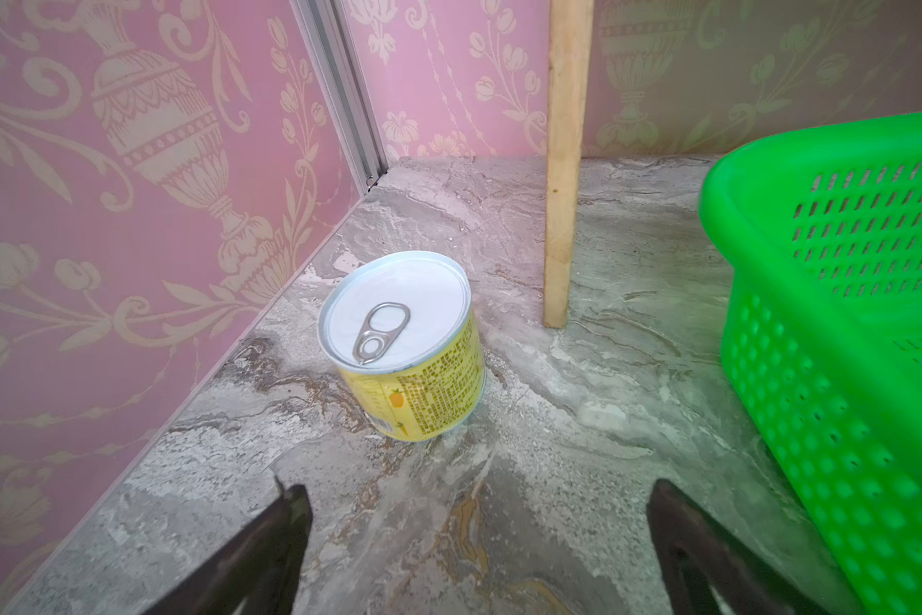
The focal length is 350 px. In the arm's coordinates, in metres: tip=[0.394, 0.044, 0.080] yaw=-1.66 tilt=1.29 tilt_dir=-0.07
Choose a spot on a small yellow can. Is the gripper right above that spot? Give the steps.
Small yellow can: pixel (397, 327)
Going straight down, the gripper lands at: (495, 565)
Error right in the image: about -0.039 m
Error up in the image: about 0.073 m
Image right, in the arm's axes = (cos(yaw), sin(yaw)) = (cos(-1.66), sin(-1.66)) = (-0.089, -0.996)
Image up, in the arm's axes = (-sin(yaw), cos(yaw)) = (0.996, -0.089)
Move = error right * image right + error up * image up = -0.039 * (-0.089, -0.996) + 0.073 * (0.996, -0.089) = (0.076, 0.032) m
New position = tip + move = (0.394, 0.044) + (0.076, 0.032) = (0.470, 0.076) m
Length of the move = sqrt(0.076^2 + 0.032^2) = 0.082 m
Lined up (within 0.02 m)? 0.082 >= 0.02, so no
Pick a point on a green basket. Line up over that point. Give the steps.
Green basket: pixel (838, 212)
Going straight down, the gripper lands at: (495, 565)
Error right in the image: about 0.178 m
Error up in the image: about 0.116 m
Image right, in the arm's axes = (cos(yaw), sin(yaw)) = (cos(-1.66), sin(-1.66)) = (-0.089, -0.996)
Image up, in the arm's axes = (-sin(yaw), cos(yaw)) = (0.996, -0.089)
Move = error right * image right + error up * image up = 0.178 * (-0.089, -0.996) + 0.116 * (0.996, -0.089) = (0.100, -0.188) m
New position = tip + move = (0.394, 0.044) + (0.100, -0.188) = (0.494, -0.144) m
Length of the move = sqrt(0.100^2 + (-0.188)^2) = 0.213 m
Lined up to begin with (within 0.02 m)? 0.213 >= 0.02, so no
